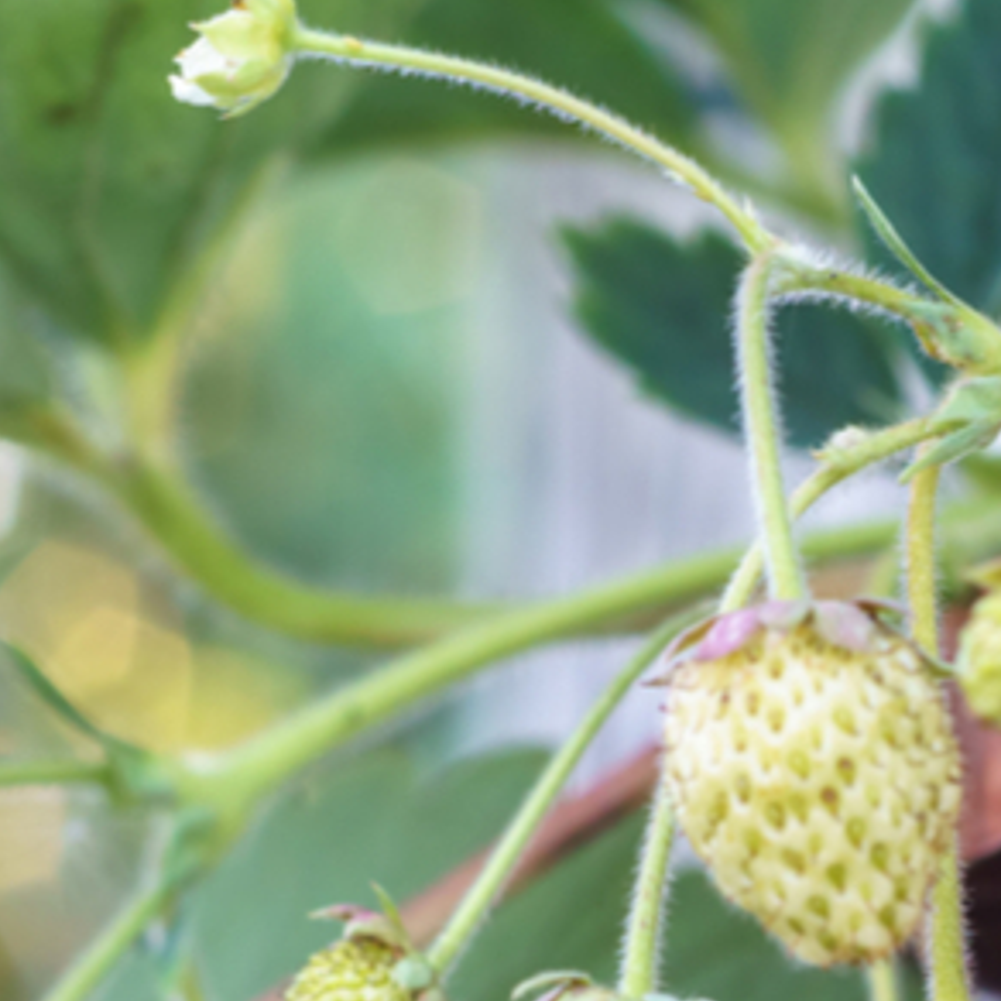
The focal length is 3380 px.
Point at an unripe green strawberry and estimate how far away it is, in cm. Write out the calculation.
Location: (814, 776)
Edges: (762, 605), (872, 958)
Size in the image = √((872 − 762)² + (958 − 605)²) = 370 px
True size ≈ 2.1 cm
Depth = focal length × true size ÷ size in the image = 3380 × 2.1 ÷ 370 = 19.2 cm
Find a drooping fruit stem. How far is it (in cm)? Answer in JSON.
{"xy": [947, 872], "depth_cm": 22.6}
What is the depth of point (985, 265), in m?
0.312
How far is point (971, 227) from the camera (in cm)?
31.1
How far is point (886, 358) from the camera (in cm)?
32.7
